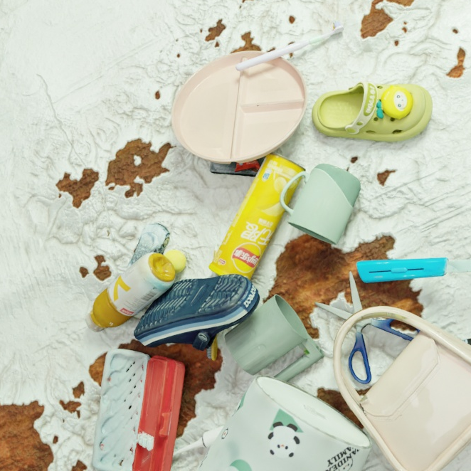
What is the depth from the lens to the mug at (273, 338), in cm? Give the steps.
Opposite edges: (257, 306), (301, 372)
Real size across the view ≈ 12.2 cm
Size in the image = √((301 - 257)² + (372 - 306)²) = 79 px
Focal length ≈ 650 px
Distance from the camera = focal length × real size / size in the image = 650 × 12.2 / 79 = 100.4 cm
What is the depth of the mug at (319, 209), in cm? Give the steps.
Opposite edges: (332, 165), (305, 232)
Real size across the view ≈ 11.3 cm
Size in the image = √((332 - 305)² + (232 - 165)²) = 72 px
Distance from the camera = focal length × real size / size in the image = 650 × 11.3 / 72 = 102.0 cm
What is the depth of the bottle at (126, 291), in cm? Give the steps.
Opposite edges: (90, 326), (169, 260)
Real size across the view ≈ 17.0 cm
Size in the image = √((169 - 90)² + (326 - 260)²) = 103 px
Distance from the camera = focal length × real size / size in the image = 650 × 17.0 / 103 = 107.3 cm
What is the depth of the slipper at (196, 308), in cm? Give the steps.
Opposite edges: (151, 347), (242, 275)
Real size across the view ≈ 18.1 cm
Size in the image = √((242 - 151)² + (347 - 275)²) = 116 px
Distance from the camera = focal length × real size / size in the image = 650 × 18.1 / 116 = 101.4 cm
